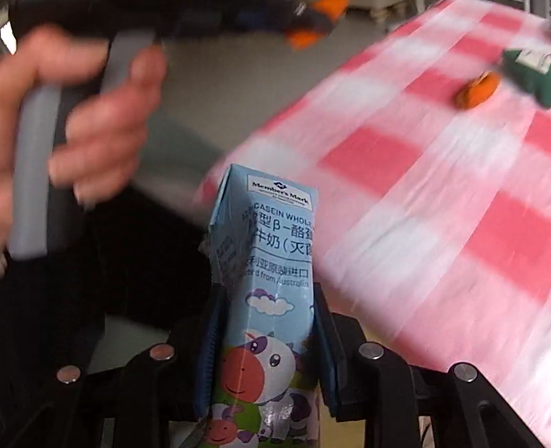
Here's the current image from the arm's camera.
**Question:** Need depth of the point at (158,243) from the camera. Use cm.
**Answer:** About 31.4 centimetres.

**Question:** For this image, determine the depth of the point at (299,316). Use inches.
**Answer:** About 3.8 inches from the camera.

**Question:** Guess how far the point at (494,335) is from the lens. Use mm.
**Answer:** Around 115 millimetres.

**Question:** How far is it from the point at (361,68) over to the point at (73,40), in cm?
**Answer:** I get 27.4 centimetres.

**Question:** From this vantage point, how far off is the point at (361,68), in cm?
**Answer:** Close to 28.1 centimetres.

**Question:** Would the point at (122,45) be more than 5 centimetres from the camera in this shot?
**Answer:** yes

